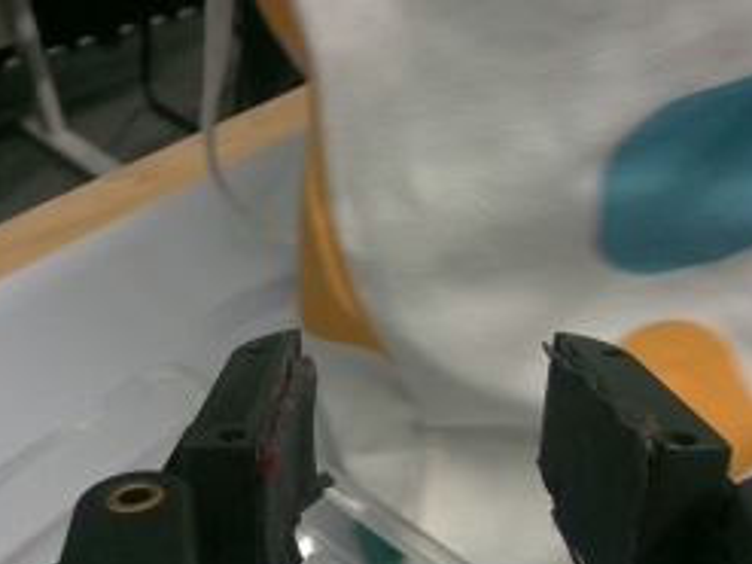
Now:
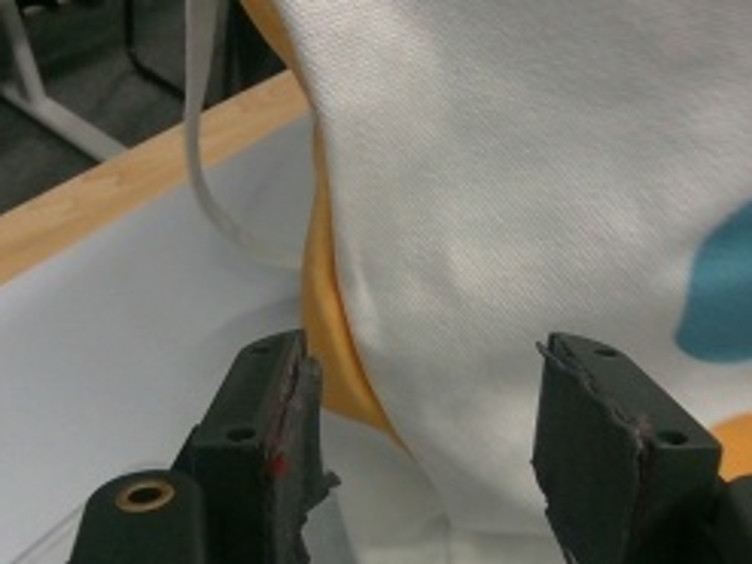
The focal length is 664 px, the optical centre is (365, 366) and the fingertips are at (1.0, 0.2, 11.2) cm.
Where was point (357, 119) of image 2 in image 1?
[340, 59]
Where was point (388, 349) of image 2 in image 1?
[365, 252]
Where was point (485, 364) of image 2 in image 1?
[443, 261]
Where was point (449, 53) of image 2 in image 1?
[408, 12]
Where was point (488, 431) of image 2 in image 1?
[447, 323]
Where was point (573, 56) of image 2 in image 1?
[500, 15]
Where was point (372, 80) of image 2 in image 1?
[352, 31]
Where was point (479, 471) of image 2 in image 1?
[439, 358]
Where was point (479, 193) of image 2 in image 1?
[435, 123]
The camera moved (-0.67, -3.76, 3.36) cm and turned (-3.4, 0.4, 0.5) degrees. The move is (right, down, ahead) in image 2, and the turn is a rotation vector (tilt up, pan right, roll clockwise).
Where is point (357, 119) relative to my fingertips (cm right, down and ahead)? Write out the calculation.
Match in image 1: (340, 59)
Lens distortion: small
Without the rotation = (340, 59) rotated by (3.4, -0.4, -0.5) degrees = (332, 10)
Shift in y = 10 − 119 = -109 px
Pixels from centre = 10 − 366 = -356 px
Depth = (focal length × move down − pixels from centre × move ahead) ÷ shift = (664 × (-3.76) − (-356) × 3.36) ÷ (-109) = (-2496.64 − (-1196.16)) ÷ (-109) = -1300.48 ÷ (-109) = 11.9 cm
Right of the camera = (x − centre x) × depth ÷ focal length = (357 − 365) × 11.9 ÷ 664 = -0.1 cm
Down from the camera = (y − centre y) × depth ÷ focal length = (119 − 366) × 11.9 ÷ 664 = -4.4 cm
Offset = (right, down, depth) − fingertips = (-0.1, -4.4, 11.9) − (1.0, 0.2, 11.2) = (-1.1, -4.6, 0.7) cm
Between the fingers? no
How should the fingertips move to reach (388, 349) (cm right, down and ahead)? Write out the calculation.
Match in image 1: (365, 252)
Lens distortion: small
Without the rotation = (365, 252) rotated by (3.4, -0.4, -0.5) degrees = (359, 211)
Shift in y = 211 − 349 = -138 px
Pixels from centre = 211 − 366 = -155 px
Depth = (focal length × move down − pixels from centre × move ahead) ÷ shift = (664 × (-3.76) − (-155) × 3.36) ÷ (-138) = (-2496.64 − (-520.8)) ÷ (-138) = -1975.84 ÷ (-138) = 14.3 cm
Right of the camera = (x − centre x) × depth ÷ focal length = (388 − 365) × 14.3 ÷ 664 = 0.5 cm
Down from the camera = (y − centre y) × depth ÷ focal length = (349 − 366) × 14.3 ÷ 664 = -0.4 cm
Offset = (right, down, depth) − fingertips = (0.5, -0.4, 14.3) − (1.0, 0.2, 11.2) = (-0.5, -0.6, 3.1) cm
Between the fingers? no
